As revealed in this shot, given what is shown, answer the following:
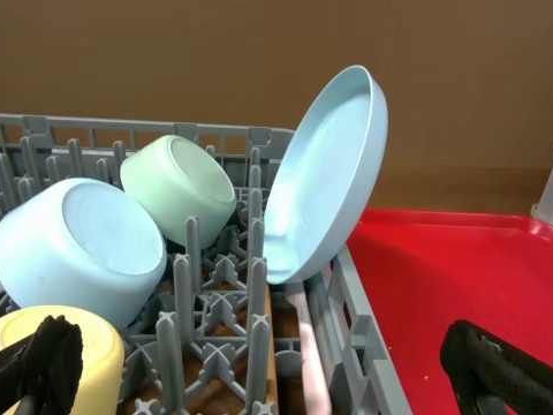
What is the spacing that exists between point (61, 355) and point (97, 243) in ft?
0.550

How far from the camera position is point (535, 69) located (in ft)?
2.016

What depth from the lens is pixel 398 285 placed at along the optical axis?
38.1 cm

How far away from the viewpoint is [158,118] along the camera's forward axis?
0.560 m

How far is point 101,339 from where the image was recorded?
16.3 centimetres

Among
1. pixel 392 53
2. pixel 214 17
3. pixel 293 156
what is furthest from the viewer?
pixel 392 53

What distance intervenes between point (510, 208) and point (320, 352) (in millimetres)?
444

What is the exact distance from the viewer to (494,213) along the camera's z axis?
0.543 m

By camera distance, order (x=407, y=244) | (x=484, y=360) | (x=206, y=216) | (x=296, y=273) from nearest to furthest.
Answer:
(x=484, y=360) → (x=296, y=273) → (x=206, y=216) → (x=407, y=244)

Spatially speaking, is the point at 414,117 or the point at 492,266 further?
the point at 414,117

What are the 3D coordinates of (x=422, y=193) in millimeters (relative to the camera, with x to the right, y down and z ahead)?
(223, -22, 580)

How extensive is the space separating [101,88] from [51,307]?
0.442 m

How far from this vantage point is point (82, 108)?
53.7cm

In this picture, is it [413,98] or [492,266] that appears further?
[413,98]

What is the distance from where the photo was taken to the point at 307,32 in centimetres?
53.2

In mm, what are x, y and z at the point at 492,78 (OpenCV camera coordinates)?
(349, -208, 611)

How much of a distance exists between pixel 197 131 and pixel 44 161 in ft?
0.630

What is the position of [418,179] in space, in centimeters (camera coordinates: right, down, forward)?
(23.6, -4.7, 62.8)

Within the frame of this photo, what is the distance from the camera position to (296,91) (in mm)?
573

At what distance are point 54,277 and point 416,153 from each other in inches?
23.50

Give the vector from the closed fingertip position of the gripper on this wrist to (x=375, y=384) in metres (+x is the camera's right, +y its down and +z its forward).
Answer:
(0.050, 0.049, 0.080)

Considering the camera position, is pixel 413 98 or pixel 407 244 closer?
pixel 407 244

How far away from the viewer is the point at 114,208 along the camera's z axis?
0.903 ft

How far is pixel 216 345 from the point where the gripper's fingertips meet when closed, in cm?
20.9

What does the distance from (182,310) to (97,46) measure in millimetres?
416

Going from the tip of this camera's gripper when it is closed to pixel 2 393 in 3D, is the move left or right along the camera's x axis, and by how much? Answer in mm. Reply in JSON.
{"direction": "left", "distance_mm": 46}

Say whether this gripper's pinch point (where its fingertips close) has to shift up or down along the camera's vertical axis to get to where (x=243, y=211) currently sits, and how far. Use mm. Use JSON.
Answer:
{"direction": "up", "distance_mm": 29}
